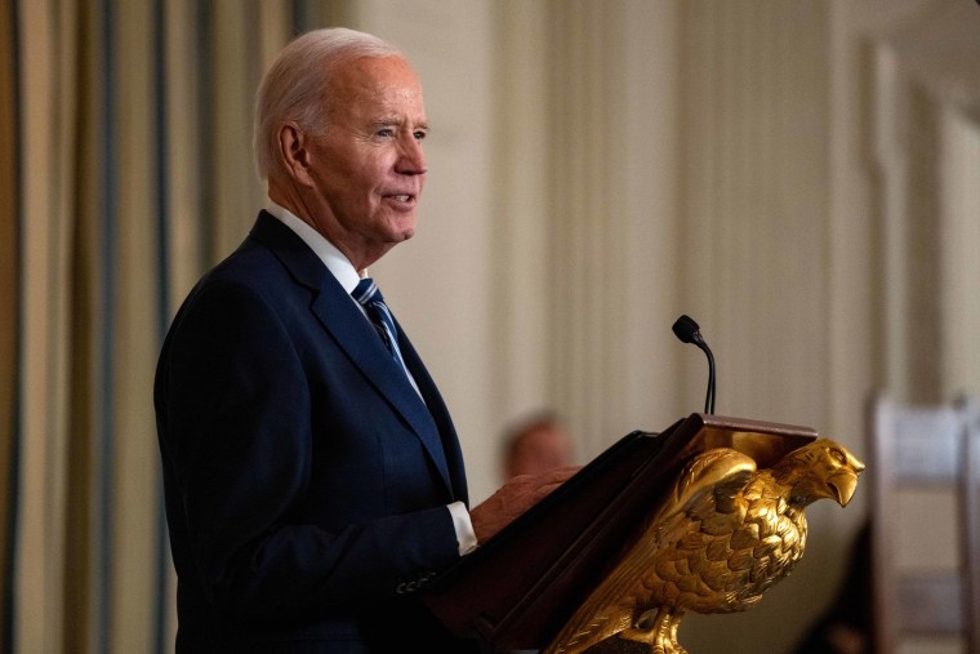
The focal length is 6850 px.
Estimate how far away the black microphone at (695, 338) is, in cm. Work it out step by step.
Edges: (679, 316), (715, 411)
Real size parallel to the image plane ≈ 9.9 cm
Apparent size = √((715 - 679)² + (411 - 316)²) = 102 px
Distance from the camera = focal length · real size / apparent size = 6850 · 9.9 / 102 = 664.9 cm
